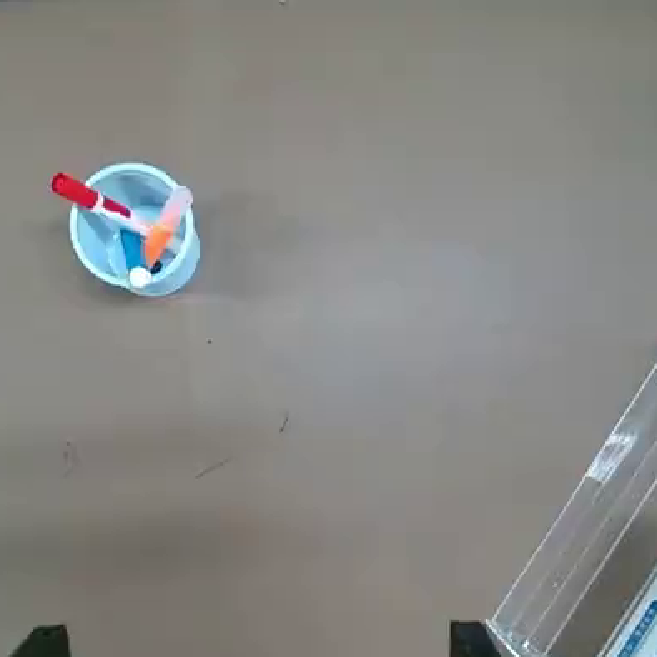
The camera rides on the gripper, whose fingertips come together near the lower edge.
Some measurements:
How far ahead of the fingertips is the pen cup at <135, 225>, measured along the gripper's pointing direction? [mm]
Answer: It's 356 mm.
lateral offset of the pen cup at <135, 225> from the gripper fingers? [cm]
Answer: 12 cm left, roughly.
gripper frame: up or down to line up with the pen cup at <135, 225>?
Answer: Shift up.
